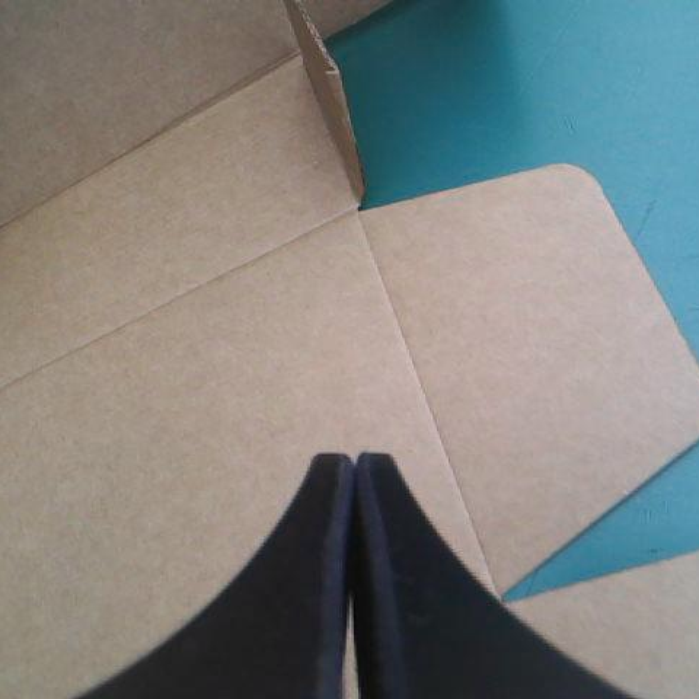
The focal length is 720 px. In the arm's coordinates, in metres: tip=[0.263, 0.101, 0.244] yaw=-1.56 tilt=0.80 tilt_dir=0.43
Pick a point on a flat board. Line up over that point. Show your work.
Flat board: pixel (144, 291)
Going straight down, the gripper lands at: (518, 547)
Gap right in the picture ≈ -0.184 m
Gap up in the picture ≈ 0.126 m
Picture right, in the arm's axes = (cos(yaw), sin(yaw)) = (cos(-1.56), sin(-1.56)) = (0.011, -1.000)
Picture up, in the arm's axes = (-sin(yaw), cos(yaw)) = (1.000, 0.011)
Move = gap right * picture right + gap up * picture up = -0.184 * (0.011, -1.000) + 0.126 * (1.000, 0.011) = (0.124, 0.185) m
New position = tip + move = (0.263, 0.101) + (0.124, 0.185) = (0.387, 0.286) m
Distance to move = sqrt(0.124^2 + 0.185^2) = 0.223 m
Lined up already (within 0.02 m)? 0.223 >= 0.02, so no
